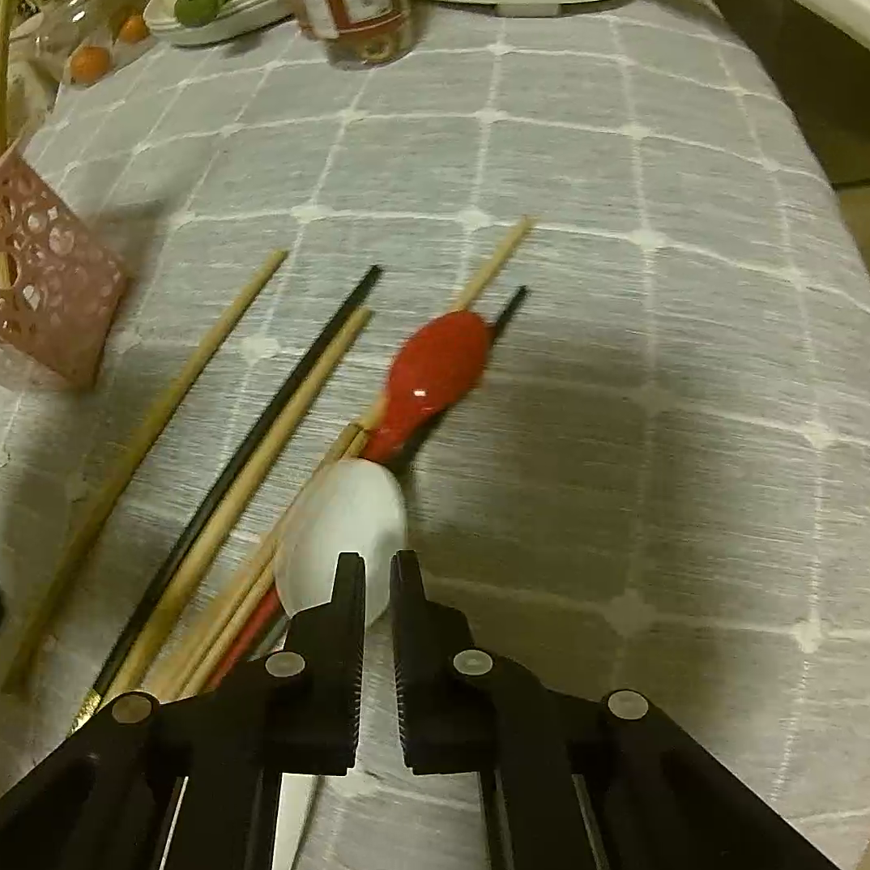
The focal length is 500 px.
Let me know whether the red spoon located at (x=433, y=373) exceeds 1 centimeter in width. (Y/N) Y
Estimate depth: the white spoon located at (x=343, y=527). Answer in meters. Somewhere near 0.144 meters.
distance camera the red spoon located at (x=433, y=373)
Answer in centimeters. 15.8 centimeters.
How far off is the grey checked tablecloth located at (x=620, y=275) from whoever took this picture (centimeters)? Somewhere near 16.4 centimeters.
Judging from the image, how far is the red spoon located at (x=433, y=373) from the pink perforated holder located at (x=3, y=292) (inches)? 6.5 inches or so.
